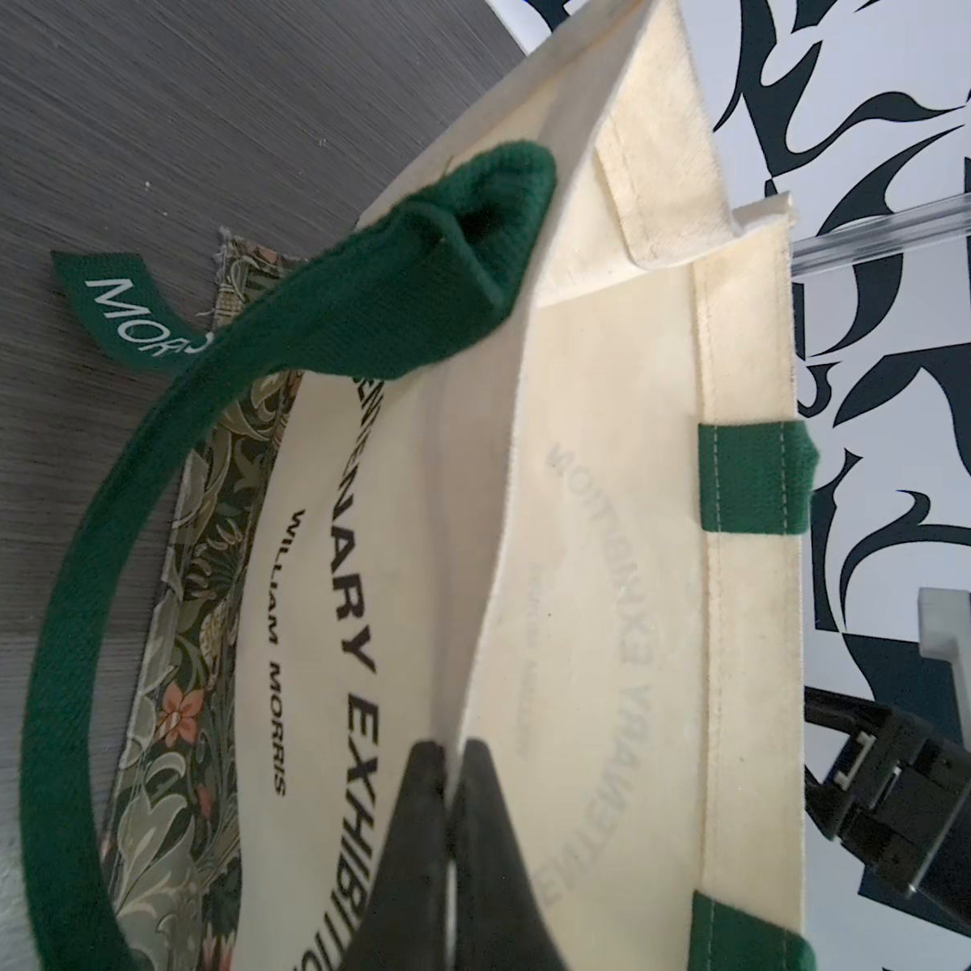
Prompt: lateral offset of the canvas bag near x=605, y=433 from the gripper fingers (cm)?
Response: 7.0 cm right

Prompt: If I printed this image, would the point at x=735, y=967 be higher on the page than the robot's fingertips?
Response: no

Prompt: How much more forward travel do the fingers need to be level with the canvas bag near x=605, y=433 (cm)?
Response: 13.6 cm

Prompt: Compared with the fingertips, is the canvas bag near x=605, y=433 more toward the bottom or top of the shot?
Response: top

